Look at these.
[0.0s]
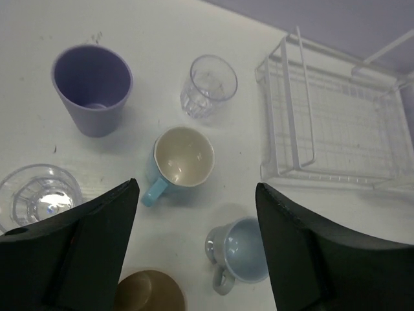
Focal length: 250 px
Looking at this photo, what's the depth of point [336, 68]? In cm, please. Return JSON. {"value_cm": 68}
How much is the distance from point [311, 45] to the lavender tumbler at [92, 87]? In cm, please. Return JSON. {"value_cm": 40}
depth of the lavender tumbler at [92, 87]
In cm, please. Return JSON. {"value_cm": 37}
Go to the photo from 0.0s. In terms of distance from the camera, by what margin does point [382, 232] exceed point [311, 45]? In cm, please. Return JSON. {"value_cm": 10}
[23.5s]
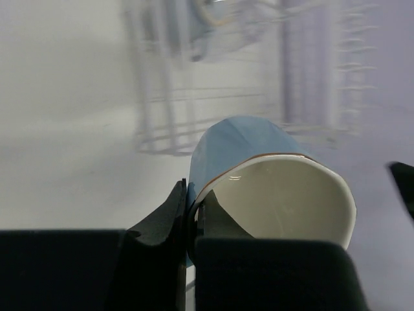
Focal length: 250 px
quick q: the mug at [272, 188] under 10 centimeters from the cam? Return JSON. {"value": false}
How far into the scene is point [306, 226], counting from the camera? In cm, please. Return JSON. {"value_cm": 15}
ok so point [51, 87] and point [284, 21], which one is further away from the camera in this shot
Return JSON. {"value": "point [284, 21]"}
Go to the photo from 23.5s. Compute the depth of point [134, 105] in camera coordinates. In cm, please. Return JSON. {"value_cm": 41}
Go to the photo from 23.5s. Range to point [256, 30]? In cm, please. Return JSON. {"value_cm": 63}
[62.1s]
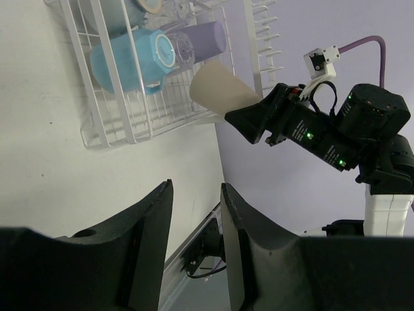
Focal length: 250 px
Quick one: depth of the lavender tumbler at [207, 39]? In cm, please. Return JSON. {"value_cm": 49}
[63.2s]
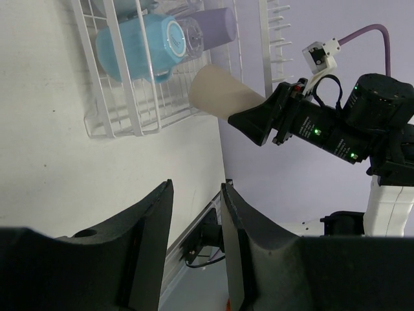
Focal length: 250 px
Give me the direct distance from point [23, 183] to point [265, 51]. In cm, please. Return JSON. {"value_cm": 44}
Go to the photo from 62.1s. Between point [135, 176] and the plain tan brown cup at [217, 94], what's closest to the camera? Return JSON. {"value": "plain tan brown cup at [217, 94]"}
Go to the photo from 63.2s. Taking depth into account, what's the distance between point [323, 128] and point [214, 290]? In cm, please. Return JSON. {"value_cm": 68}
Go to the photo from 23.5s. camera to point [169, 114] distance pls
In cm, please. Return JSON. {"value_cm": 46}
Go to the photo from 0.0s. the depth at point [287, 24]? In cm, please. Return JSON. {"value_cm": 63}
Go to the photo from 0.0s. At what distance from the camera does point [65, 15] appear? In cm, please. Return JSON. {"value_cm": 44}
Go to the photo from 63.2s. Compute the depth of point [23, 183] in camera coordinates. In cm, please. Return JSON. {"value_cm": 31}
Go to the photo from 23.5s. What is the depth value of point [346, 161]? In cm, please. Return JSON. {"value_cm": 73}
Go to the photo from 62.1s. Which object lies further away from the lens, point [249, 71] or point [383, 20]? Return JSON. {"value": "point [249, 71]"}
